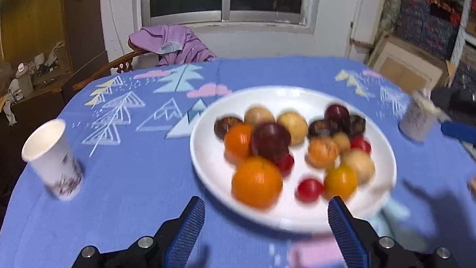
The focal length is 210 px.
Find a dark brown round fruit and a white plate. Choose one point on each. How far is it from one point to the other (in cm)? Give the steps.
Dark brown round fruit: pixel (221, 126), depth ≈ 26.6 cm
White plate: pixel (219, 172), depth ≈ 23.4 cm
Offset across the image ≈ 5.4 cm
Depth offset = 26.6 - 23.4 = 3.2 cm
Distance = √(offset across the image² + depth offset²) = √(5.4² + 3.2²) = 6.3 cm
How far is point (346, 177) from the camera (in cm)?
19.9
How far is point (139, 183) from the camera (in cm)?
21.9
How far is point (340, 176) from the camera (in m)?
0.199
